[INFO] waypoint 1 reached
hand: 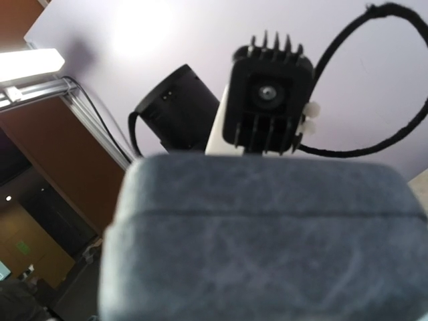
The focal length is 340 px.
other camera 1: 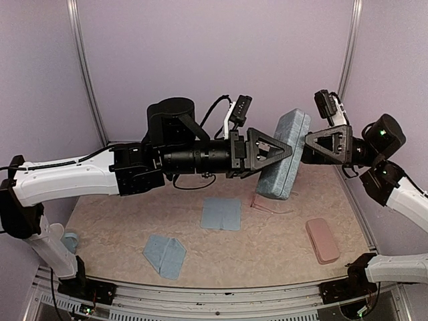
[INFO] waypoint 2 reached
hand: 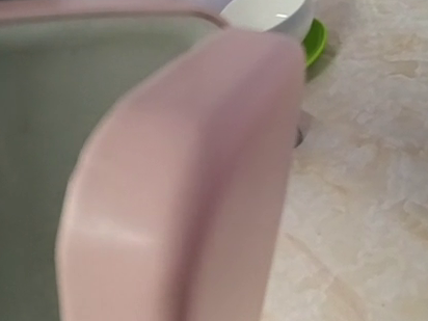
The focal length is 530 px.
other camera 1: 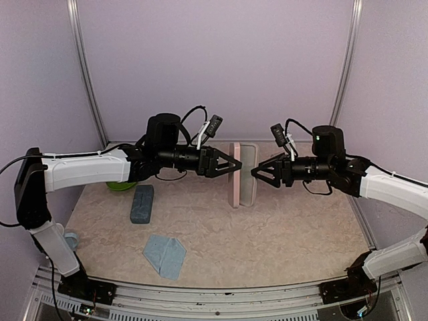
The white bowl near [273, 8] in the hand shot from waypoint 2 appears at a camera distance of 65 cm.
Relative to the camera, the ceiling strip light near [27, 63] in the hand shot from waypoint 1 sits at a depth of 65 cm.
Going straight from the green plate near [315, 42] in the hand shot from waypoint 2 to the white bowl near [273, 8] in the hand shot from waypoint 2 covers 8 cm.
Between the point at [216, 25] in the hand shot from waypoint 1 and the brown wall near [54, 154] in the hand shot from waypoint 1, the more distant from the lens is the brown wall near [54, 154] in the hand shot from waypoint 1.
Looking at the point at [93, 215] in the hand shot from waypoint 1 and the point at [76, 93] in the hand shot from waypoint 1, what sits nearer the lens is the point at [76, 93] in the hand shot from waypoint 1.
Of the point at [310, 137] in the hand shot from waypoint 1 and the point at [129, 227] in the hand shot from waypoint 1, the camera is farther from the point at [310, 137] in the hand shot from waypoint 1.
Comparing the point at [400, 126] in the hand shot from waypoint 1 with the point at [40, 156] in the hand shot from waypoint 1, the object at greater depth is the point at [40, 156] in the hand shot from waypoint 1.
